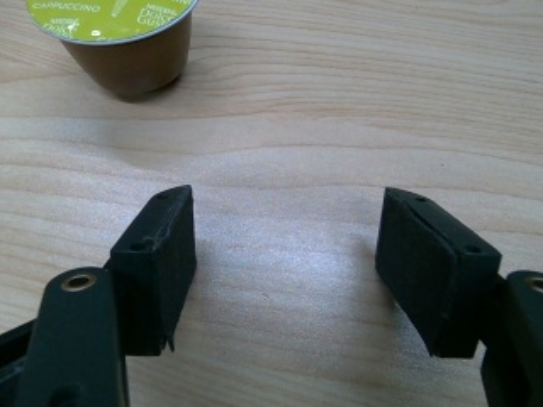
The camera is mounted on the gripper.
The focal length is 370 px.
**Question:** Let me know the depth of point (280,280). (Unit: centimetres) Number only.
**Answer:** 10.5

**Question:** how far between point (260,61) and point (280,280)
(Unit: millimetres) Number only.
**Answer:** 91

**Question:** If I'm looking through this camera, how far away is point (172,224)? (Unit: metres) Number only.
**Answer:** 0.069

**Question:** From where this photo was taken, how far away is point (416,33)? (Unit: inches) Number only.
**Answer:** 6.4

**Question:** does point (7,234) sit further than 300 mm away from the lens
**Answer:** no

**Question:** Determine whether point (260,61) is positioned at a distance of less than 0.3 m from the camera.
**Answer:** yes

